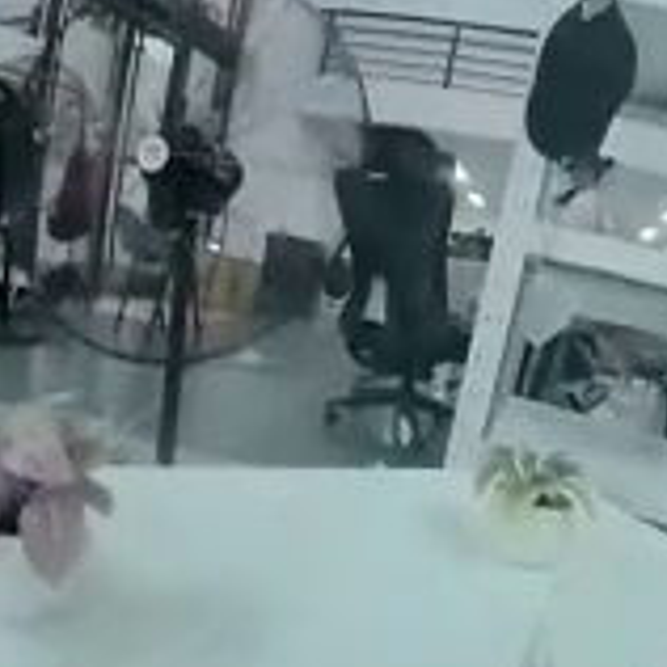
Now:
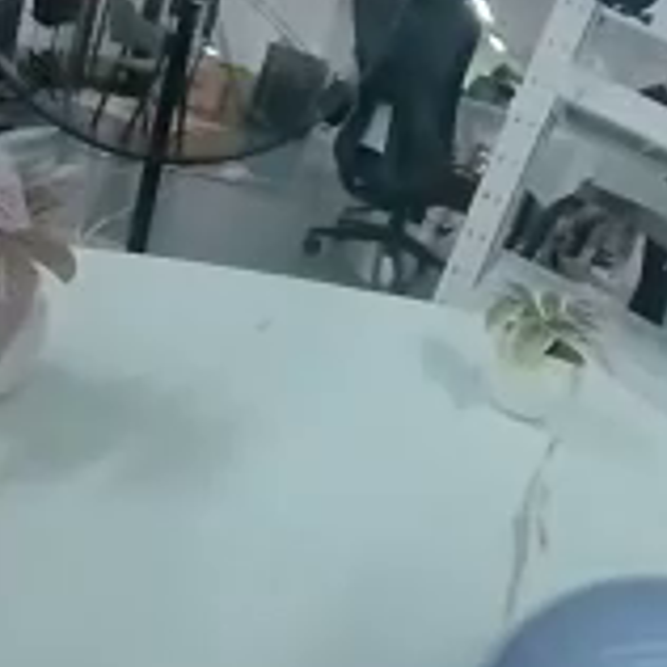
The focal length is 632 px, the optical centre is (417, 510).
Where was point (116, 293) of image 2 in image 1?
[150, 507]
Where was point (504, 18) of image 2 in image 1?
[476, 174]
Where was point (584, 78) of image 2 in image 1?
[549, 230]
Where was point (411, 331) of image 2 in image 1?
[413, 505]
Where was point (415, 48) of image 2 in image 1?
[399, 224]
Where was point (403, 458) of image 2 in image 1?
[415, 623]
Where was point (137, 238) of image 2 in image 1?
[166, 434]
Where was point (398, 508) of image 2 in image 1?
out of view
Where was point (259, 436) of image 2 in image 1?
[285, 622]
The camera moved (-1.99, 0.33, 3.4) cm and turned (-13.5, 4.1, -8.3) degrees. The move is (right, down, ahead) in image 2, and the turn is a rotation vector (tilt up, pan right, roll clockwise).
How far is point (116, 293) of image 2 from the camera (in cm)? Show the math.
Same point in image 1: (150, 507)
Lens distortion: too large to triangulate
Depth ≈ 30.7 cm
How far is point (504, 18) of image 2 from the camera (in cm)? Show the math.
Same point in image 1: (476, 174)
Lens distortion: too large to triangulate
Depth ≈ 332.3 cm
